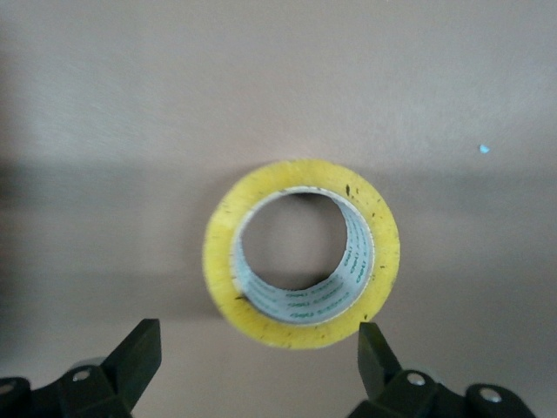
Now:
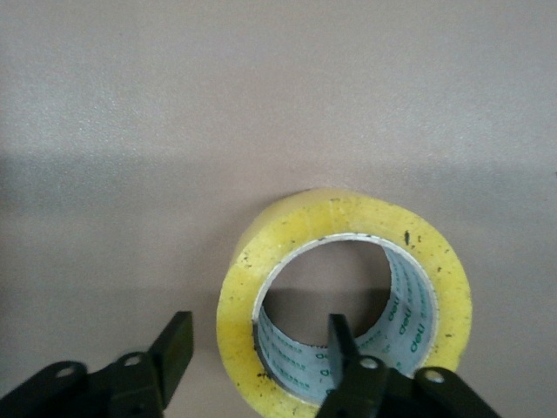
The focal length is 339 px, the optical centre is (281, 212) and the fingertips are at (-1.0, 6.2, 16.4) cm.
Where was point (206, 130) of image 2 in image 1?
[196, 113]
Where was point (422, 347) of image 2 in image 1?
[363, 278]
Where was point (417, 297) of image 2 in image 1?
[361, 240]
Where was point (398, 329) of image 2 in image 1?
[349, 270]
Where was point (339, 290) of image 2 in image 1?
[307, 243]
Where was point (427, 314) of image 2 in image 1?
[367, 252]
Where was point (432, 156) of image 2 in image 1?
[377, 132]
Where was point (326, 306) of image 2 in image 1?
[296, 256]
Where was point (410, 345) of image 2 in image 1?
[356, 278]
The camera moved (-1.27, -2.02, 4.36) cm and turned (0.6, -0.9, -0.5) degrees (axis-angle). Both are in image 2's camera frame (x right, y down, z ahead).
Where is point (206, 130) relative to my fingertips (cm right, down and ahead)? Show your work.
Same point in image 1: (196, 113)
Lens distortion: small, but there's too little parallax to triangulate reliably
Depth by eye ≈ 17.3 cm
Right of the camera = (x − centre x) × depth / focal length = (206 − 281) × 17.3 / 339 = -3.8 cm
Down from the camera = (y − centre y) × depth / focal length = (130 − 212) × 17.3 / 339 = -4.2 cm
Offset = (right, down, depth) − fingertips = (-3.8, -4.2, 17.3) − (-1.0, 6.2, 16.4) = (-2.8, -10.4, 0.9) cm
Is that point where the fingertips would close? no
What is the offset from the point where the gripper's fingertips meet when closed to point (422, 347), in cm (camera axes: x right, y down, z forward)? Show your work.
Same point in image 1: (363, 278)
Lens distortion: small
Without the rotation = (363, 278) rotated by (-0.6, 0.9, 0.5) degrees = (368, 283)
Disparity in y = 283 − 347 = -64 px
Pixels from centre = 283 − 212 = 71 px
Depth = (focal length × move down − pixels from centre × move ahead) / disparity = (339 × (-2.02) − 71 × 4.36) / (-64) = (-684.78 − 309.56) / (-64) = -994.34 / (-64) = 15.5 cm
Right of the camera = (x − centre x) × depth / focal length = (422 − 281) × 15.5 / 339 = 6.4 cm
Down from the camera = (y − centre y) × depth / focal length = (347 − 212) × 15.5 / 339 = 6.2 cm
Offset = (right, down, depth) − fingertips = (6.4, 6.2, 15.5) − (-1.0, 6.2, 16.4) = (7.4, 0.0, -0.9) cm
Is that point where the fingertips would close? no
